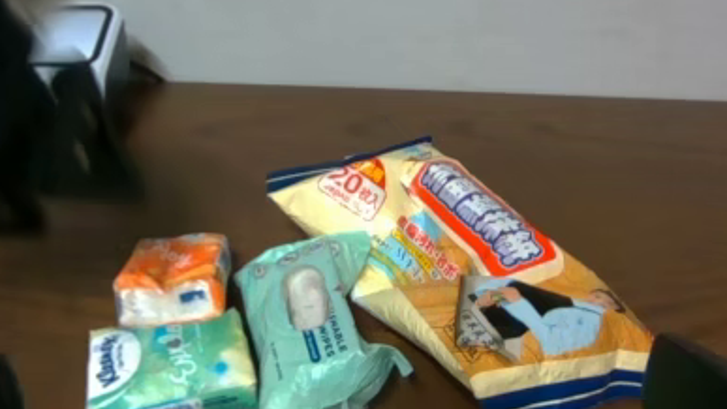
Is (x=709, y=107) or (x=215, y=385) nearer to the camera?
(x=215, y=385)

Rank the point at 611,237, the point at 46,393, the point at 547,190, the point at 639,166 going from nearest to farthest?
1. the point at 46,393
2. the point at 611,237
3. the point at 547,190
4. the point at 639,166

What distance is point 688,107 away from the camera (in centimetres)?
61.0

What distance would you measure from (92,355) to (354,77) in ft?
1.324

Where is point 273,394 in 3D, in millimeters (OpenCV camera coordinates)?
(-39, 82, 265)

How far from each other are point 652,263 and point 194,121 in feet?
1.238

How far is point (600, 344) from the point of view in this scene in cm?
25.7

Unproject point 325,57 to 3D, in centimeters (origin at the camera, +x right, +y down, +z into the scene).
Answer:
(-3.8, -14.5, 59.3)

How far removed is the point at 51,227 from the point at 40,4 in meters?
0.173

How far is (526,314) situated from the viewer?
26.1 cm

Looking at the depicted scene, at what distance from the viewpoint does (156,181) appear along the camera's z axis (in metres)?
0.451

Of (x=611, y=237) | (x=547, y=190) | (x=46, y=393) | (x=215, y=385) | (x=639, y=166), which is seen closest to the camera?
(x=215, y=385)

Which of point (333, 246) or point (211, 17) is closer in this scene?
point (333, 246)

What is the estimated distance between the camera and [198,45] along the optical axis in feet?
1.916

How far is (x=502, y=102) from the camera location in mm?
599

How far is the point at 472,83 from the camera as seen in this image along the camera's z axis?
0.609 metres

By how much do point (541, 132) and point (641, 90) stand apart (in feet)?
0.473

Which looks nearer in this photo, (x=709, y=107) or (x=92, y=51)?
(x=92, y=51)

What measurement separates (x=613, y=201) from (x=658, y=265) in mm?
72

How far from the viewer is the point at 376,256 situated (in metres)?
0.331

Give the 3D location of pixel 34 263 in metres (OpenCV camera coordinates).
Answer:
(-0.204, 0.037, 0.365)

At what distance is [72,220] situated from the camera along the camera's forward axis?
1.328ft

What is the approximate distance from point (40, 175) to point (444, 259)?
0.191m
